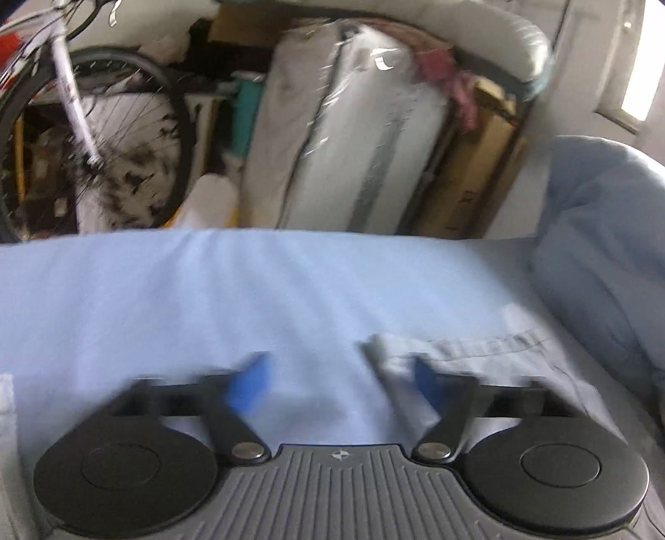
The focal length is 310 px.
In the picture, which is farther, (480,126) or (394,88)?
(480,126)

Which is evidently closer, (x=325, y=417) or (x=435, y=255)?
(x=325, y=417)

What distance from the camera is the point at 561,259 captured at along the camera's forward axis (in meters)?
0.428

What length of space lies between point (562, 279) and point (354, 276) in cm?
36.7

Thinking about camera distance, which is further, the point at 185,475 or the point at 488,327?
the point at 488,327

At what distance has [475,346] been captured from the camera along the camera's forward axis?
0.852 ft

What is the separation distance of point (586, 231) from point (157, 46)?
4.171ft

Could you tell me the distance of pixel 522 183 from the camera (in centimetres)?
93.2

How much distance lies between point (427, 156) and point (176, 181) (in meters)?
0.708

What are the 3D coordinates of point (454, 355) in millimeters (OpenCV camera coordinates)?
(101, 70, 241)

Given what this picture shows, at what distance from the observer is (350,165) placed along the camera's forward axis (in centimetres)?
64.1

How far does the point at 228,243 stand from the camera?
28.3 centimetres

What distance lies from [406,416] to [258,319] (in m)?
0.120

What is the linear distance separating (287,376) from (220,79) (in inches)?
41.07

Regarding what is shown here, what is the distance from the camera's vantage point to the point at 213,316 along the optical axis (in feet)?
0.676

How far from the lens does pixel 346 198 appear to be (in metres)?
0.689

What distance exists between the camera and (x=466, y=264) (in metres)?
0.406

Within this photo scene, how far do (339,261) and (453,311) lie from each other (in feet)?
0.413

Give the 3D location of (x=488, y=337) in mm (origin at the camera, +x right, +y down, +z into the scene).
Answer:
(154, 65, 279)

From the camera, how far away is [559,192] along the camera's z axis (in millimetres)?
513

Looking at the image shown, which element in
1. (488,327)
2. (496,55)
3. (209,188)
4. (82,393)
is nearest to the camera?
(82,393)

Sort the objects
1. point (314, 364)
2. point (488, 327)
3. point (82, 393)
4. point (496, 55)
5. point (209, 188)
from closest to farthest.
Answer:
point (82, 393)
point (314, 364)
point (488, 327)
point (496, 55)
point (209, 188)

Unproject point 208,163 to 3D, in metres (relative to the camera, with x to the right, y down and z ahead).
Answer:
(-0.386, -0.336, 0.893)
